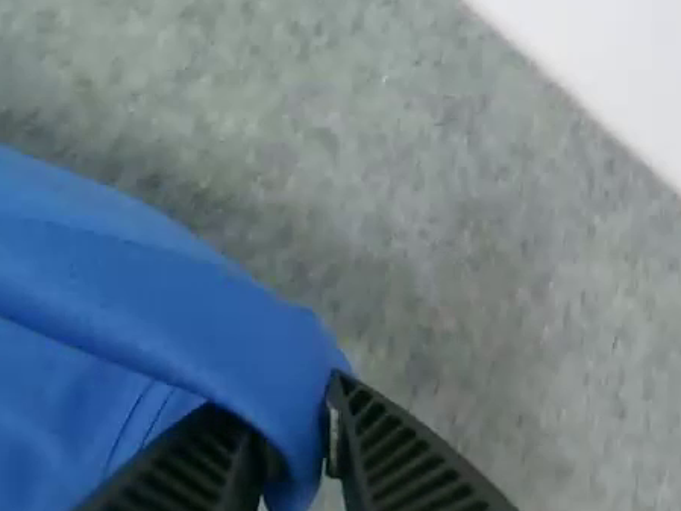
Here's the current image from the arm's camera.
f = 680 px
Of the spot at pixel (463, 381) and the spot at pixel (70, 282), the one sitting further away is the spot at pixel (463, 381).
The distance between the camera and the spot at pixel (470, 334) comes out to 282 mm.
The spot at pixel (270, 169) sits 256 mm from the camera.
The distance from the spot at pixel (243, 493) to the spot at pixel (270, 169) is 167 mm.
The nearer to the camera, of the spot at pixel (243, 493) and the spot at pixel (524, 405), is the spot at pixel (243, 493).
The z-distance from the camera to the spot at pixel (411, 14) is 290 mm.
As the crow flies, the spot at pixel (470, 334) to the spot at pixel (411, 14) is 137 mm.
